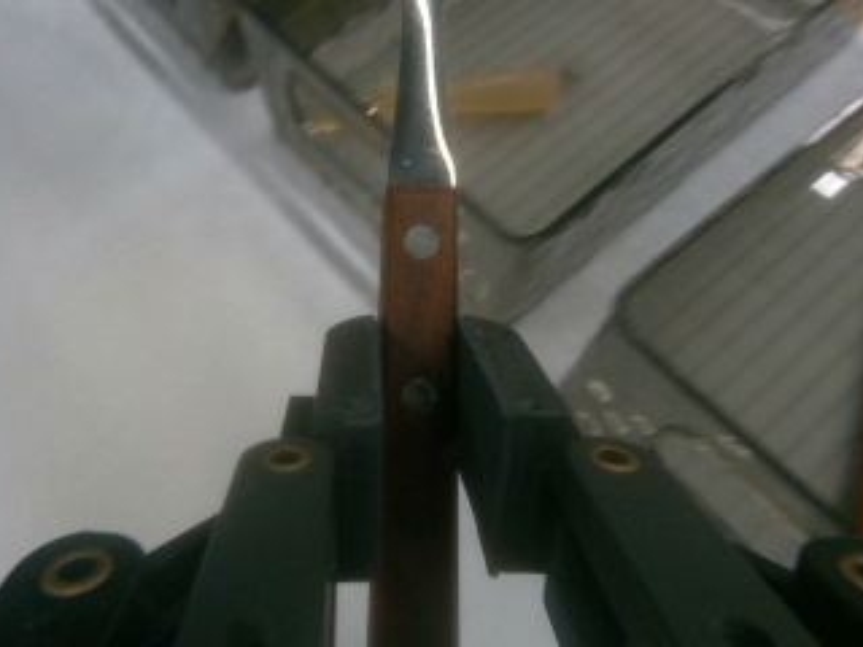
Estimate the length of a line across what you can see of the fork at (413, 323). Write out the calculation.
Actual size ≈ 1.1 cm
Opposite edges: (377, 323), (453, 323)
Apparent size = 453 - 377 = 76 px
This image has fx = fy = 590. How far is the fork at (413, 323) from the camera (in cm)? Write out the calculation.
Depth = focal length * actual size / apparent size = 590 * 1.1 / 76 = 8.5 cm
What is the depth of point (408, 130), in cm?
8.8
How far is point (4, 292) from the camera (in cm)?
25.5
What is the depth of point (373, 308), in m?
0.24
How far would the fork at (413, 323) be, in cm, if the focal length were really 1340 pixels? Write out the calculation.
Depth = focal length * actual size / apparent size = 1340 * 1.1 / 76 = 19.4 cm
